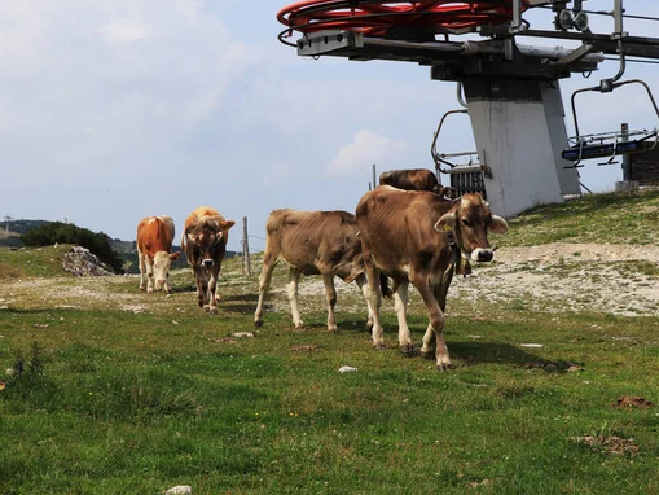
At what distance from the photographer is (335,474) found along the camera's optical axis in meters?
8.31

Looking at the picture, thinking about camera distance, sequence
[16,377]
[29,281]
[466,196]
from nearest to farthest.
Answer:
1. [16,377]
2. [466,196]
3. [29,281]

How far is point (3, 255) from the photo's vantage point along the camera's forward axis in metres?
48.1

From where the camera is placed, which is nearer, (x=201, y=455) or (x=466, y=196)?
(x=201, y=455)

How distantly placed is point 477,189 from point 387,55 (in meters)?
9.22

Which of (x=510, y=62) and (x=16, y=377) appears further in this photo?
(x=510, y=62)

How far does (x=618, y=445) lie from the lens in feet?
30.9

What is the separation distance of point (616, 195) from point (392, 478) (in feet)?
124

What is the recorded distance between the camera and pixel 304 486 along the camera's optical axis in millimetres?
8064

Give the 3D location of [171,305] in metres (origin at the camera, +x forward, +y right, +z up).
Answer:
(26.56, -4.25, -1.55)

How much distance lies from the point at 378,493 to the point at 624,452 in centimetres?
272

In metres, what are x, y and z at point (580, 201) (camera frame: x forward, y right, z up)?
(44.36, 11.33, 2.07)

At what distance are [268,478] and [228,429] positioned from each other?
5.90 feet

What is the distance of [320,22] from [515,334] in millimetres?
22829

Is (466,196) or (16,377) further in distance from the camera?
(466,196)

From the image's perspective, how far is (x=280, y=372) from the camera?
13638 mm

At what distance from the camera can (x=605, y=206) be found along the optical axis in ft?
135

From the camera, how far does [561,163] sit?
46890 mm

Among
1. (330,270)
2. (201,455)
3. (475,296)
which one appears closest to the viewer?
(201,455)

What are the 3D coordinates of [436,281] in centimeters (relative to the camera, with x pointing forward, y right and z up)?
(1512, 165, -53)

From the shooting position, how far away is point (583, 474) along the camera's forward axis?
854 cm

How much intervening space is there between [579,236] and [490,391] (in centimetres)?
2378

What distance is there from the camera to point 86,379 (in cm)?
1172
